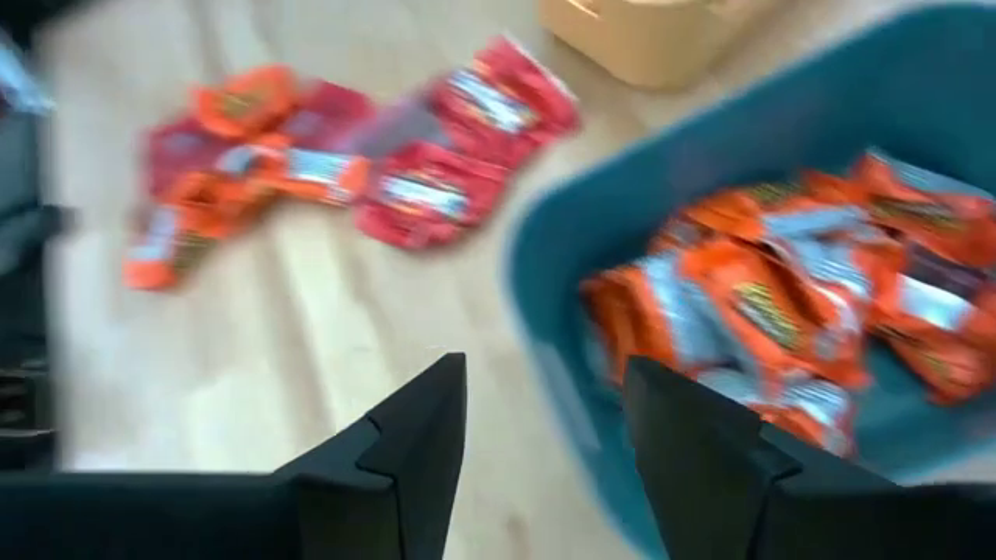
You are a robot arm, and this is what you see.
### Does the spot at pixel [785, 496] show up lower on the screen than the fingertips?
Yes

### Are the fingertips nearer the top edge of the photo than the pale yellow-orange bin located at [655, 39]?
No

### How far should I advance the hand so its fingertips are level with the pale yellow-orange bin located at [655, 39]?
About 0.175 metres

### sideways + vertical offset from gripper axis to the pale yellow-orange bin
0.065 metres right, 0.081 metres up

